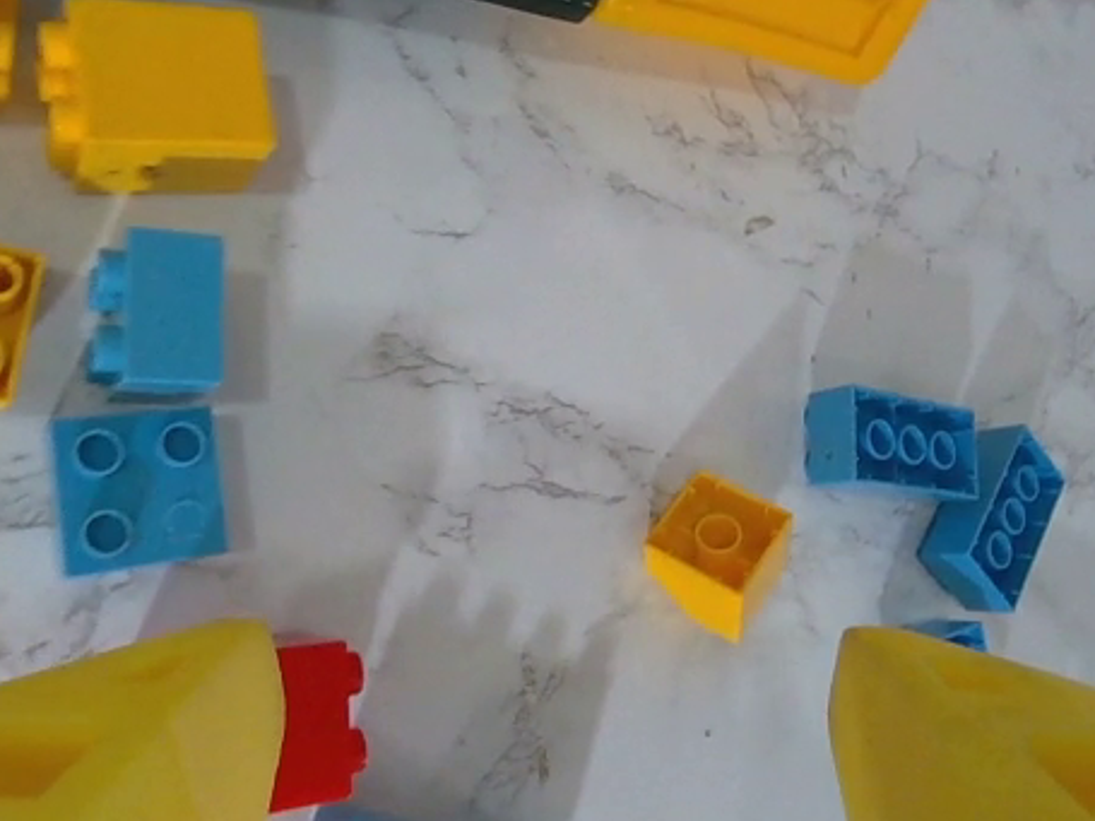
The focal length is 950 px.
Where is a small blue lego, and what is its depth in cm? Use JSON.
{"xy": [157, 287], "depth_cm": 18.8}
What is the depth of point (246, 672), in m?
0.086
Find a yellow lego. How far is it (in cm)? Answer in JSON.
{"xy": [152, 87], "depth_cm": 19.4}
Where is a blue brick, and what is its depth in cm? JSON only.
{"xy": [135, 473], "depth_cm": 19.1}
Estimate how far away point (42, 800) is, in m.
0.061
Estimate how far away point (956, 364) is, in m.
0.372
